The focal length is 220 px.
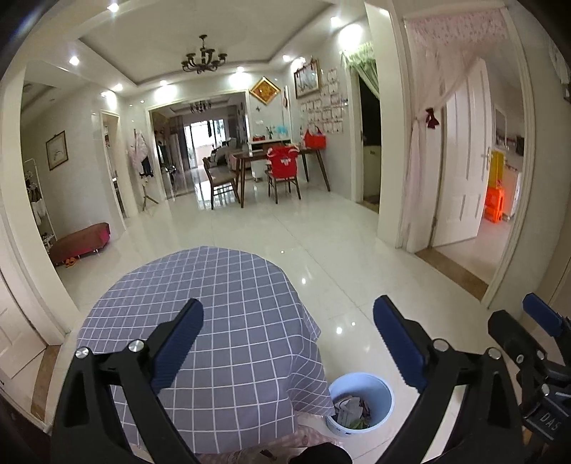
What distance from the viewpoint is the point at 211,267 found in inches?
22.00

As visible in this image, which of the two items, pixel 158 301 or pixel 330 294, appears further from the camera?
pixel 330 294

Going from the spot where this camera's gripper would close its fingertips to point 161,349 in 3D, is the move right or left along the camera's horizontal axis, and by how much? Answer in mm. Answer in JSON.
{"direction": "left", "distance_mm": 52}

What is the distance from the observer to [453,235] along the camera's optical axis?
1.739m

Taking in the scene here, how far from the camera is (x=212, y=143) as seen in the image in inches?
195.82

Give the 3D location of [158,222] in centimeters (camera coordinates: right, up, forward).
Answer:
(-199.3, 26.1, 299.8)

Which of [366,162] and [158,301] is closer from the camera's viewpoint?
[158,301]

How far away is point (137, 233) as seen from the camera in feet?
8.798

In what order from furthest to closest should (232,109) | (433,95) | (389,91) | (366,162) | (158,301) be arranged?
(232,109), (366,162), (389,91), (433,95), (158,301)

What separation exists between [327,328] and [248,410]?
1010 millimetres

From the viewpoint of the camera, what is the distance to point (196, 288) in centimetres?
48.1

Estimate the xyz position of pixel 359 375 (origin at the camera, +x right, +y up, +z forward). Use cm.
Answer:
(25.8, -48.7, 64.2)

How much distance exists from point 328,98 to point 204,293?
127.87 inches

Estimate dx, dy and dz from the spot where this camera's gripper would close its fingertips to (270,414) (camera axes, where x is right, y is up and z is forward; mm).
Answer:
(-23, -212, 104)

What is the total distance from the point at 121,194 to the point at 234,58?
331.8cm

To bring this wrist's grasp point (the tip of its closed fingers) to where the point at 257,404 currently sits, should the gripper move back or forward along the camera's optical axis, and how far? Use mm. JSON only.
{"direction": "forward", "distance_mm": 110}

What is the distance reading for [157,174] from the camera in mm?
3800

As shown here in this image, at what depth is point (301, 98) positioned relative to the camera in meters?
3.407

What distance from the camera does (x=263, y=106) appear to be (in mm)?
4109

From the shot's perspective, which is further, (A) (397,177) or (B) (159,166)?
(B) (159,166)

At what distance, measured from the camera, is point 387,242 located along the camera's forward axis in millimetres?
1910

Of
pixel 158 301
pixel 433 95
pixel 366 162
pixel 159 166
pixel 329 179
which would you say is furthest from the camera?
pixel 159 166

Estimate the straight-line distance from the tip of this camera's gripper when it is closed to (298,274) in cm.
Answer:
152.8

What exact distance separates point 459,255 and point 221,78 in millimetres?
4972

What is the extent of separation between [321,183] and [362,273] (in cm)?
240.1

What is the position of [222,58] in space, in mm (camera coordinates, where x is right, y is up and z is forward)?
(-878, 2471, 2142)

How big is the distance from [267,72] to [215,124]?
1885 millimetres
